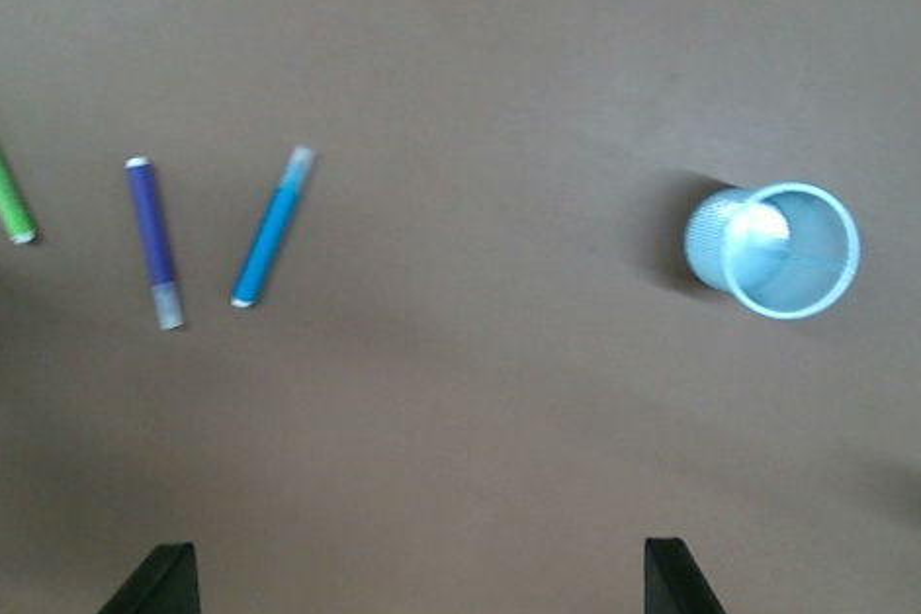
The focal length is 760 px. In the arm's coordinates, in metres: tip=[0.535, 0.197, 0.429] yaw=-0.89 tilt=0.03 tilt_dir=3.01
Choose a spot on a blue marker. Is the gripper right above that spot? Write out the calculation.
Blue marker: at (270, 225)
Spot straight below the gripper: (464, 278)
Offset right in the picture ≈ -0.145 m
Offset up in the picture ≈ 0.044 m
Picture right, in the arm's axes = (cos(yaw), sin(yaw)) = (cos(-0.89), sin(-0.89)) = (0.629, -0.777)
Picture up, in the arm's axes = (-sin(yaw), cos(yaw)) = (0.777, 0.629)
Move = offset right × picture right + offset up × picture up = -0.145 × (0.629, -0.777) + 0.044 × (0.777, 0.629) = (-0.057, 0.140) m
Target = tip + move = (0.535, 0.197) + (-0.057, 0.140) = (0.478, 0.337) m
Length of the move = √((-0.057)² + 0.140²) = 0.151 m
Lined up (within 0.02 m)? 0.151 ≥ 0.02, so no
